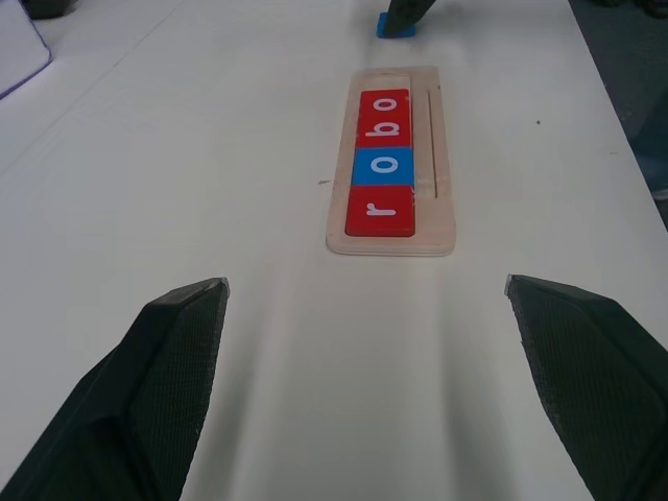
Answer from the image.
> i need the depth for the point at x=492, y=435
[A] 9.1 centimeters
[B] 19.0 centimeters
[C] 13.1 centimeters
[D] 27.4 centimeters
[C] 13.1 centimeters
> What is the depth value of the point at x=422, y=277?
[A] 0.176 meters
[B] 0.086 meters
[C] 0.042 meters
[A] 0.176 meters
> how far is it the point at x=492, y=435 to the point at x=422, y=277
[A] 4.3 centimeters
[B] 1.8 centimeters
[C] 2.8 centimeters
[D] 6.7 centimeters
[D] 6.7 centimeters
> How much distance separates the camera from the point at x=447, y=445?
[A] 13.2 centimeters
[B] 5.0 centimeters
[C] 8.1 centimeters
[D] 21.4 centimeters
[A] 13.2 centimeters
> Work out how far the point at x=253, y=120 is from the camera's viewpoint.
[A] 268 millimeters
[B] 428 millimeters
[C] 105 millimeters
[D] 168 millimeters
[A] 268 millimeters
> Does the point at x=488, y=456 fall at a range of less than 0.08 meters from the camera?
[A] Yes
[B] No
[B] No
